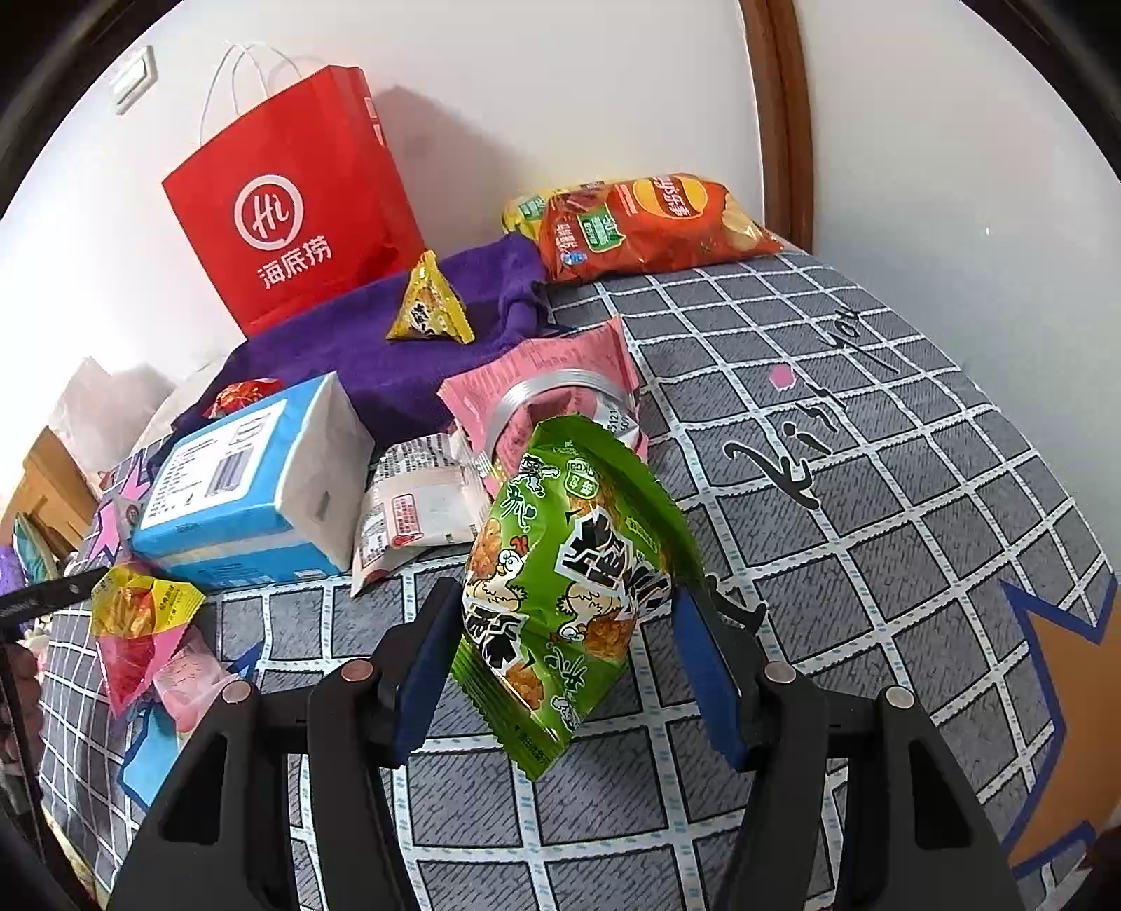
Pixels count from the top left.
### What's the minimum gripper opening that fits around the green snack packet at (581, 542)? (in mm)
Maybe 44 millimeters.

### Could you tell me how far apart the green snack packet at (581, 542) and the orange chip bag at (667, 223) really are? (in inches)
Estimated: 12.3 inches.

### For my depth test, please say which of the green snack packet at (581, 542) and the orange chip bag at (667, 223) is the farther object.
The orange chip bag is the more distant one.

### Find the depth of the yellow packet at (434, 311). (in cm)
The yellow packet at (434, 311) sits about 27.3 centimeters away.

